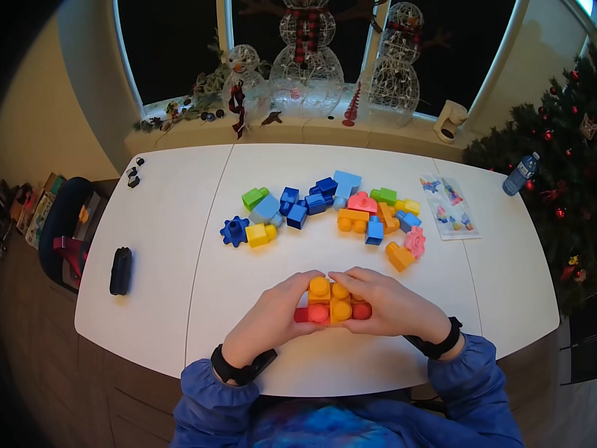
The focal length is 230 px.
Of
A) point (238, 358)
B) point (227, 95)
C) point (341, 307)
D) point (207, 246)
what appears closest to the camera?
point (238, 358)

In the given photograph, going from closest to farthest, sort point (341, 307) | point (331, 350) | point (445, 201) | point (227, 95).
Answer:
point (341, 307) < point (331, 350) < point (445, 201) < point (227, 95)

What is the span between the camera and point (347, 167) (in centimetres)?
54.3

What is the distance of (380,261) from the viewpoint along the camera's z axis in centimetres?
42.7

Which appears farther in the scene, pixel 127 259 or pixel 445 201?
pixel 445 201

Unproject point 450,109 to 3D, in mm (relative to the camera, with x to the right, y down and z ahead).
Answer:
(901, -722, 1049)

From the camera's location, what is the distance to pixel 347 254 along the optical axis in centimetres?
44.0

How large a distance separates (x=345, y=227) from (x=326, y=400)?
362mm

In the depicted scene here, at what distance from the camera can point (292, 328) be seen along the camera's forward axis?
283 mm

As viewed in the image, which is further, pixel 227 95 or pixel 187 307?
pixel 227 95

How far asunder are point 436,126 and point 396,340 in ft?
4.694

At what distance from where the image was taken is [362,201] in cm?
45.5

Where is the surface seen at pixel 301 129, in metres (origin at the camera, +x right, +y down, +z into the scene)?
(0.005, -0.542, 1.247)

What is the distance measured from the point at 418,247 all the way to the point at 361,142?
101.6 centimetres

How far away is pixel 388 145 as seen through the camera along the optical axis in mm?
1265

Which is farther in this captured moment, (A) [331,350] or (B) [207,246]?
(B) [207,246]

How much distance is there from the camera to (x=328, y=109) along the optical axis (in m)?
1.229

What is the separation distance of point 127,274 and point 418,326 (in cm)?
55.2

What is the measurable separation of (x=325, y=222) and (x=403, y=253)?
0.171 meters

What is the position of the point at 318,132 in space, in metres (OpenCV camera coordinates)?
(0.103, -0.528, 1.252)

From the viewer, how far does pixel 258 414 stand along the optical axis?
333 mm

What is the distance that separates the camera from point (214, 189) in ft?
1.748

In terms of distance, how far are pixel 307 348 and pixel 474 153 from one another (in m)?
1.181
